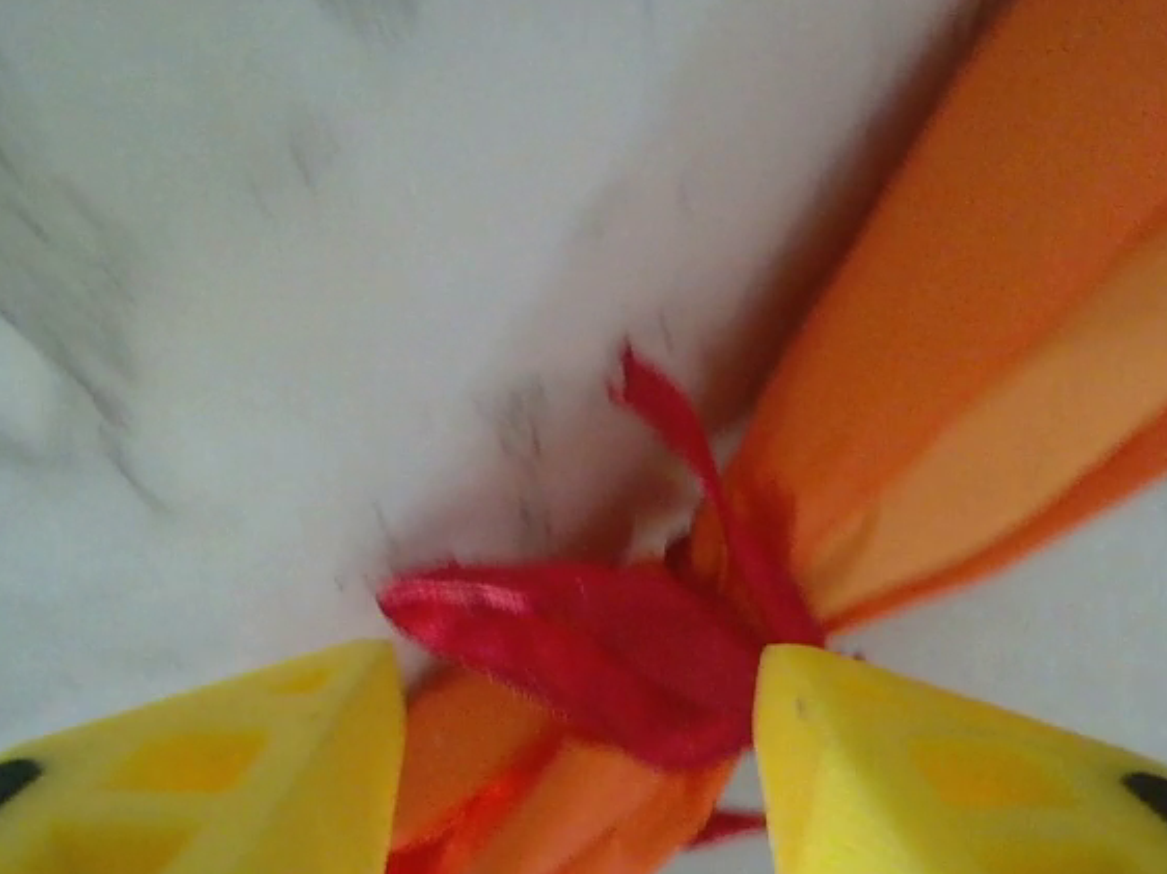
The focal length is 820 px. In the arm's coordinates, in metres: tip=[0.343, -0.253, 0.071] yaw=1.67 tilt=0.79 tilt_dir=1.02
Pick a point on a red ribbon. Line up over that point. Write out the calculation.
Red ribbon: pixel (638, 654)
Where the gripper would land: (330, 371)
Error right in the picture: about 0.026 m
Error up in the picture: about -0.065 m
Picture right, in the arm's axes = (cos(yaw), sin(yaw)) = (cos(1.67), sin(1.67)) = (-0.099, 0.995)
Picture up, in the arm's axes = (-sin(yaw), cos(yaw)) = (-0.995, -0.099)
Move = error right * picture right + error up * picture up = 0.026 * (-0.099, 0.995) + (-0.065) * (-0.995, -0.099) = (0.062, 0.032) m
Goal = tip + move = (0.343, -0.253) + (0.062, 0.032) = (0.405, -0.221) m
Distance to move = sqrt(0.062^2 + 0.032^2) = 0.070 m
Lined up before the move (within 0.02 m)? 0.070 >= 0.02, so no
